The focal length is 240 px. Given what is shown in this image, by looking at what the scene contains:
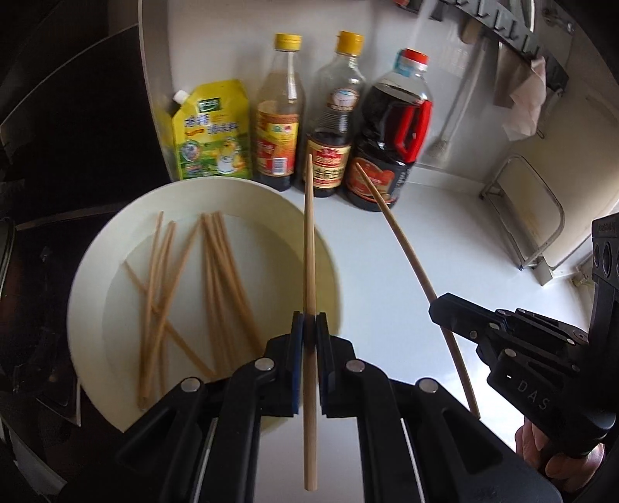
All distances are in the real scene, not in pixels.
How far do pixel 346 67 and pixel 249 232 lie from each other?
24.5 centimetres

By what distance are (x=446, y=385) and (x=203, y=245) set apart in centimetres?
35.4

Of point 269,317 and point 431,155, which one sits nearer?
point 269,317

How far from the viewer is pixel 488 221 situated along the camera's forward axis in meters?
0.428

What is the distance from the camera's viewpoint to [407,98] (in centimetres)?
23.0

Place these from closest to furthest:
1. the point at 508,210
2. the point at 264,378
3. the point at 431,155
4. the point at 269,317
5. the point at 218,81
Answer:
the point at 264,378 < the point at 269,317 < the point at 218,81 < the point at 431,155 < the point at 508,210

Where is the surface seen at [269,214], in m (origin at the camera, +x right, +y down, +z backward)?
(-0.049, -0.054, -0.285)

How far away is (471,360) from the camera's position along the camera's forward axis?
250 millimetres

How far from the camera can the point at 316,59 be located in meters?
0.251

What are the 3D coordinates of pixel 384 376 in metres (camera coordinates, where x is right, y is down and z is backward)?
(0.026, 0.041, -0.072)

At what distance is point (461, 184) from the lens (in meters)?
0.450

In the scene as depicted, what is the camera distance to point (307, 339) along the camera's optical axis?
0.117 m

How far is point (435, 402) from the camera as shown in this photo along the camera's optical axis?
0.057 m

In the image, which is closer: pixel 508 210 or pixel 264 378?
pixel 264 378

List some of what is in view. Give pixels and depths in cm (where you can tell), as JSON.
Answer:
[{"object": "white bowl", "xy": [97, 278]}, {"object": "yellow-green pouch", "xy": [209, 131], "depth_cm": 31.1}, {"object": "metal rack", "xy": [526, 216]}, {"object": "big dark soy sauce jug", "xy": [391, 135], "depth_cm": 27.9}, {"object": "wooden chopstick", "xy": [310, 247], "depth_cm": 15.1}]

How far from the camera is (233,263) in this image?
26.1cm

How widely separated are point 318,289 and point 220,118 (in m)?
0.295

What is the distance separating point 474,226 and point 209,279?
1.610ft
